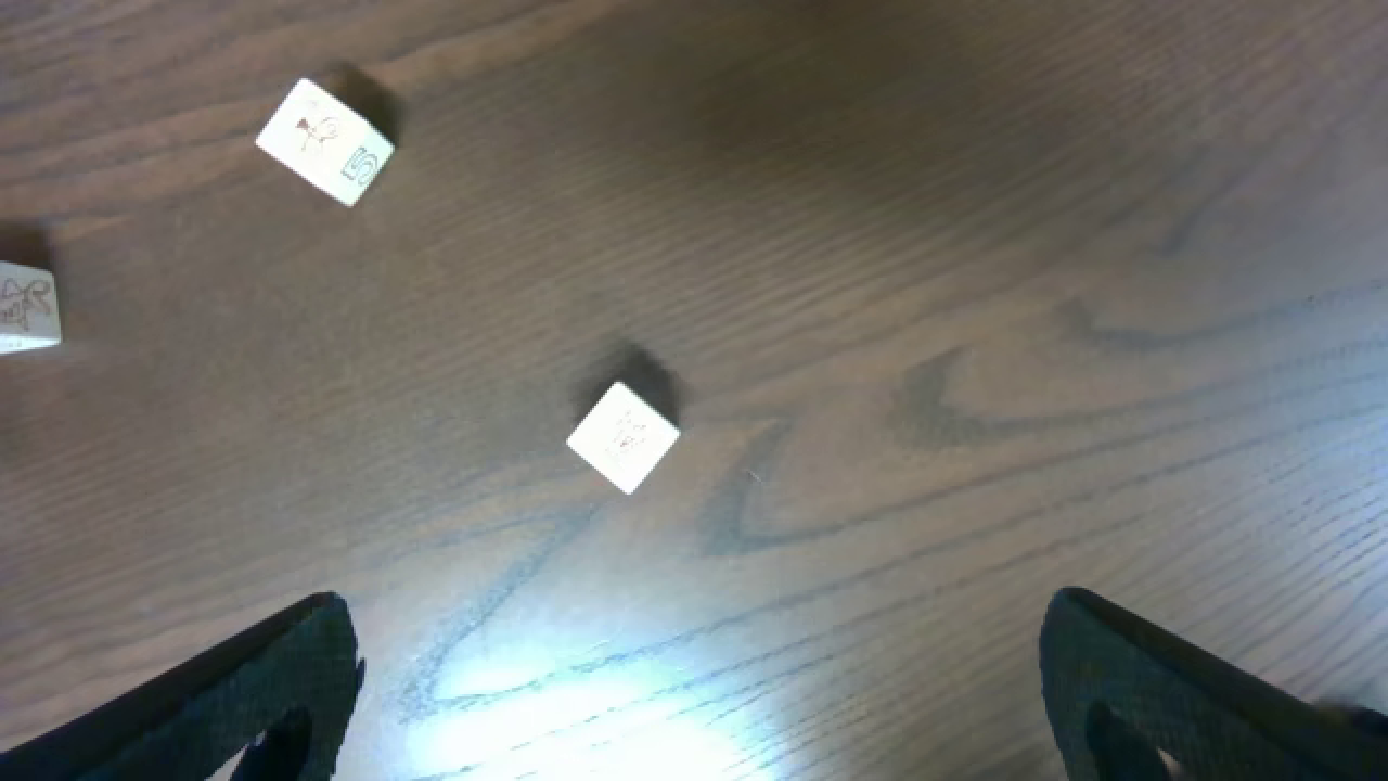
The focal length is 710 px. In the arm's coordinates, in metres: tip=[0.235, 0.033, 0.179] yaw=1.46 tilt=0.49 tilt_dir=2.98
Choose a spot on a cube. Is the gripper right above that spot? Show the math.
Cube: at (623, 437)
Going straight down, the gripper lands at: (676, 502)
Error right in the image ≈ -0.020 m
Error up in the image ≈ 0.027 m
Image right, in the arm's axes = (cos(yaw), sin(yaw)) = (cos(1.46), sin(1.46)) = (0.111, 0.994)
Image up, in the arm's axes = (-sin(yaw), cos(yaw)) = (-0.994, 0.111)
Move = error right × image right + error up × image up = -0.020 × (0.111, 0.994) + 0.027 × (-0.994, 0.111) = (-0.029, -0.017) m
Goal = tip + move = (0.235, 0.033) + (-0.029, -0.017) = (0.206, 0.016) m
Length of the move = √((-0.029)² + (-0.017)²) = 0.034 m
Lined up (within 0.02 m)? 0.034 ≥ 0.02, so no
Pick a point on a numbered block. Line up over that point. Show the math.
Numbered block: at (319, 139)
Going straight down, the gripper lands at: (676, 502)
Error right in the image ≈ -0.133 m
Error up in the image ≈ 0.134 m
Image right, in the arm's axes = (cos(yaw), sin(yaw)) = (cos(1.46), sin(1.46)) = (0.111, 0.994)
Image up, in the arm's axes = (-sin(yaw), cos(yaw)) = (-0.994, 0.111)
Move = error right × image right + error up × image up = -0.133 × (0.111, 0.994) + 0.134 × (-0.994, 0.111) = (-0.148, -0.117) m
Goal = tip + move = (0.235, 0.033) + (-0.148, -0.117) = (0.087, -0.084) m
Length of the move = √((-0.148)² + (-0.117)²) = 0.189 m
Lined up before moving (within 0.02 m)? 0.189 ≥ 0.02, so no
